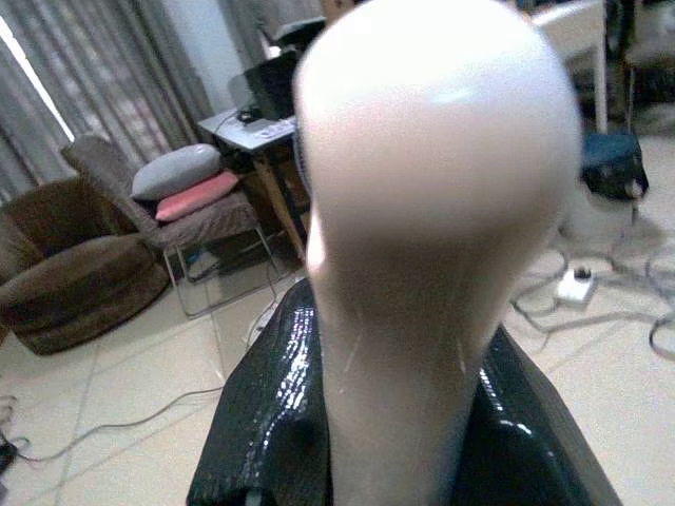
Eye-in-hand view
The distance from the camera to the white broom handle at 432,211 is 4.6 centimetres.
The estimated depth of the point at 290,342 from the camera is 6.2 centimetres.
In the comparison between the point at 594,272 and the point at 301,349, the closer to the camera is the point at 301,349.
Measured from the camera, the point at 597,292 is 111.7 centimetres away.
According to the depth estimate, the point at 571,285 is 112.8 centimetres from the camera.
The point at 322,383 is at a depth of 5.8 centimetres.
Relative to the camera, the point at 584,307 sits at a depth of 108.9 centimetres.
